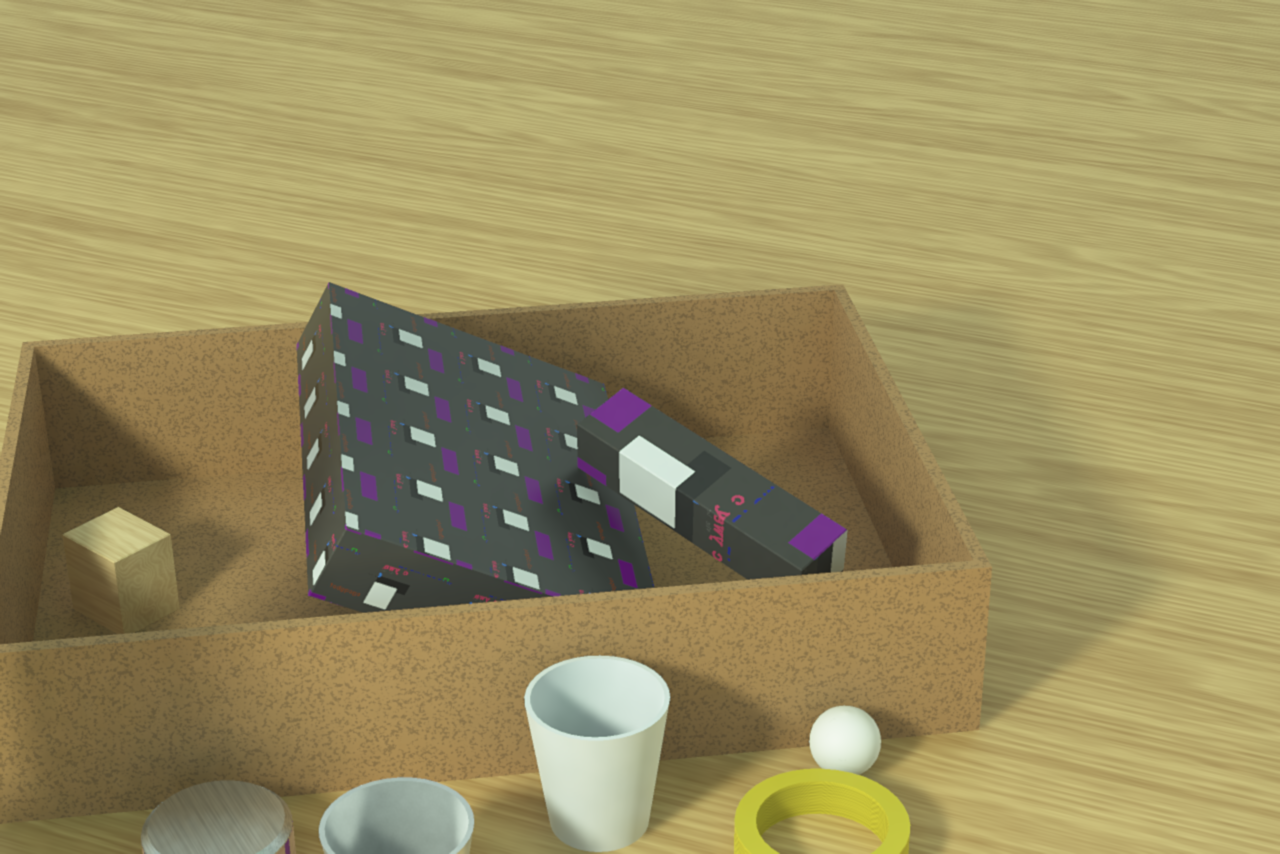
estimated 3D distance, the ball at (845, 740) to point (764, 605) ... 9 cm
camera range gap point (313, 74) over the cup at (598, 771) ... 118 cm
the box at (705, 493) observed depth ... 146 cm
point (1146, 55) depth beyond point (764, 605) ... 114 cm
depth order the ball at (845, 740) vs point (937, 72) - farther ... point (937, 72)
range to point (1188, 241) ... 208 cm
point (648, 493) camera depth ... 149 cm
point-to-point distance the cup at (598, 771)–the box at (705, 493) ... 23 cm
